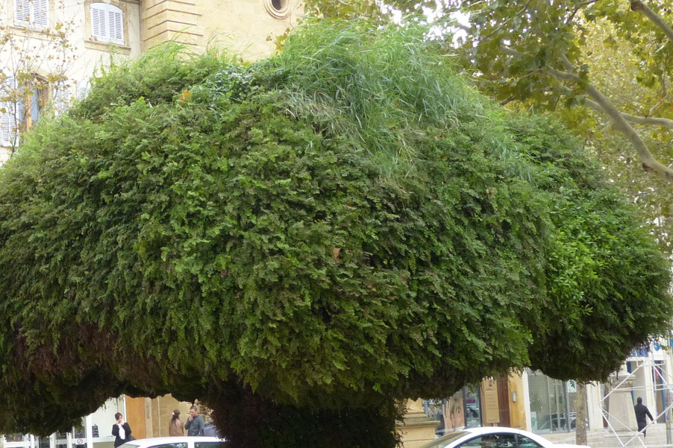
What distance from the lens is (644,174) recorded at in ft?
87.5

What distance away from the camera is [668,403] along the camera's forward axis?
4313 cm

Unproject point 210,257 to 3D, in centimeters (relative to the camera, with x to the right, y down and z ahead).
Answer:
(-78, 21, 741)

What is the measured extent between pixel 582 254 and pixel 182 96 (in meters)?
3.26

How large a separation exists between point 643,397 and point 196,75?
143 ft

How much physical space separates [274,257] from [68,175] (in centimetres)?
174

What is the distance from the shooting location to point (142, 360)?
7.83 meters

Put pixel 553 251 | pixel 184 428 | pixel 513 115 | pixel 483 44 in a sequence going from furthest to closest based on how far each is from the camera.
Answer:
pixel 184 428 → pixel 483 44 → pixel 513 115 → pixel 553 251

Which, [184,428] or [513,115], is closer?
[513,115]

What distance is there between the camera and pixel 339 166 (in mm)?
7732

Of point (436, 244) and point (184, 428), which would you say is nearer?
point (436, 244)

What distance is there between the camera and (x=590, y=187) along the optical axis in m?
9.89

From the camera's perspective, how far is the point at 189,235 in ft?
24.4

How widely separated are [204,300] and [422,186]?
1640mm

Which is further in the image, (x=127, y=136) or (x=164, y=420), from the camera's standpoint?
(x=164, y=420)

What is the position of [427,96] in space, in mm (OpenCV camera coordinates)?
(630, -884, 8435)

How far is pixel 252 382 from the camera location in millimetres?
7502

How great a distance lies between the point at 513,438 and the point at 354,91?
1159 centimetres

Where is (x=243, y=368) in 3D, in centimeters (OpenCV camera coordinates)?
(-57, 89, 735)

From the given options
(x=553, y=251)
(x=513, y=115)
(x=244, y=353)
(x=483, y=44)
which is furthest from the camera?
(x=483, y=44)

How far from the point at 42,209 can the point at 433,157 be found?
267cm

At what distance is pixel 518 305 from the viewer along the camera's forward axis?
26.8 feet

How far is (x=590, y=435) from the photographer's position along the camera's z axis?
132ft
